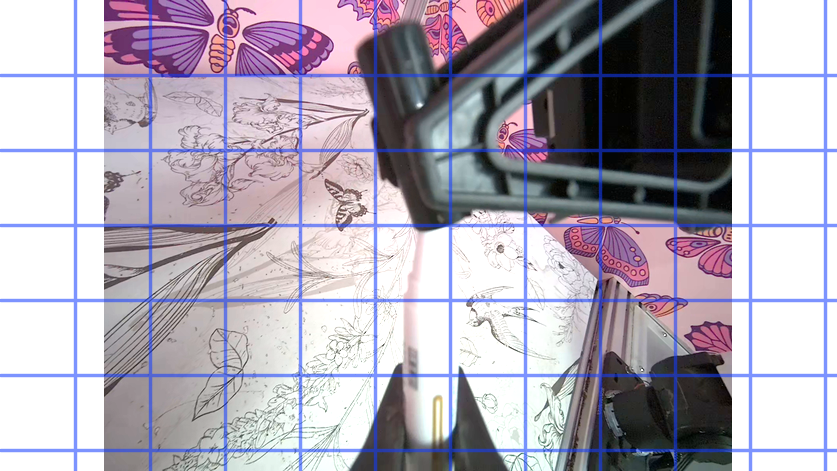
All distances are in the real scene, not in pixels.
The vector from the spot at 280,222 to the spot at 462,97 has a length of thirty-four centimetres.
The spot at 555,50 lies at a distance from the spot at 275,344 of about thirty centimetres.
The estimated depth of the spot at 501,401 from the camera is thirty-two centimetres.
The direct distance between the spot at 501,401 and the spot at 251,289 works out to thirty-one centimetres.
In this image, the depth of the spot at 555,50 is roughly five centimetres.
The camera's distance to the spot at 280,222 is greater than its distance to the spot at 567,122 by twenty-six centimetres.
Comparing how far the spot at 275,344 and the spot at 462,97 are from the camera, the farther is the spot at 275,344.
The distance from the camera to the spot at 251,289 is twenty-eight centimetres.
